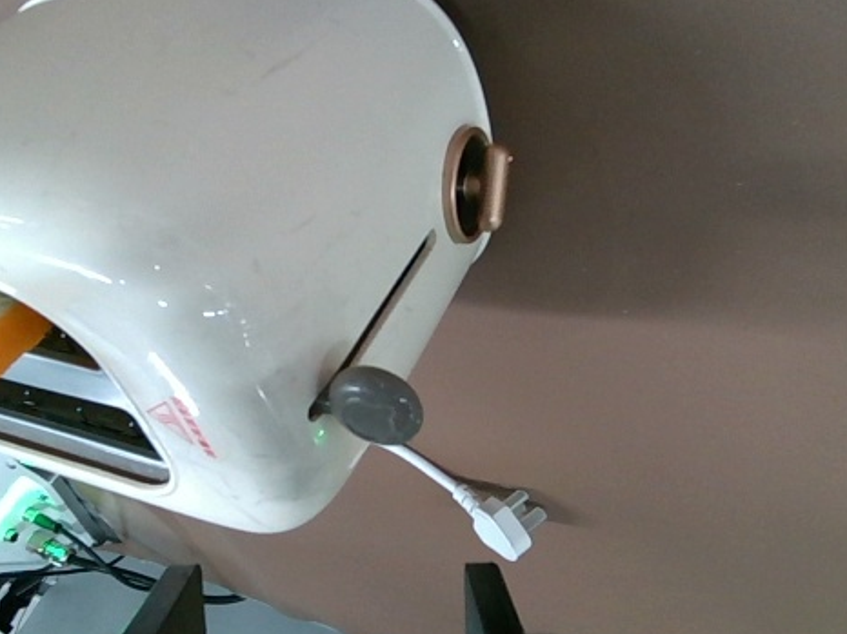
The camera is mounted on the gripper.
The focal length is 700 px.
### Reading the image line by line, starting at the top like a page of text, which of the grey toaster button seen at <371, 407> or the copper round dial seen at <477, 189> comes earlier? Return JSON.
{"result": "the copper round dial"}

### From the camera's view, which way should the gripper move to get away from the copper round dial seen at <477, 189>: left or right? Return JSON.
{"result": "left"}

